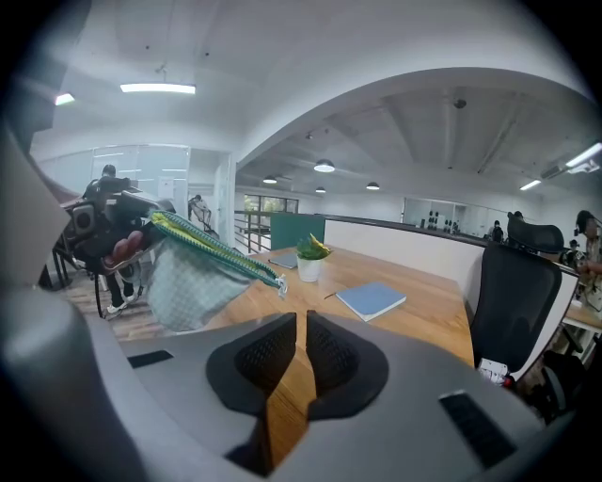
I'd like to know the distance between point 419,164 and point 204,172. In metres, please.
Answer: approx. 6.56 m
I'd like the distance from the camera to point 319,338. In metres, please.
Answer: approx. 0.08 m
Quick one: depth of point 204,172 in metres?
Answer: approx. 2.94 m
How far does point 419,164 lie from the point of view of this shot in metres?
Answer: approx. 3.65 m
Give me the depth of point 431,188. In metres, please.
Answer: approx. 3.64 m
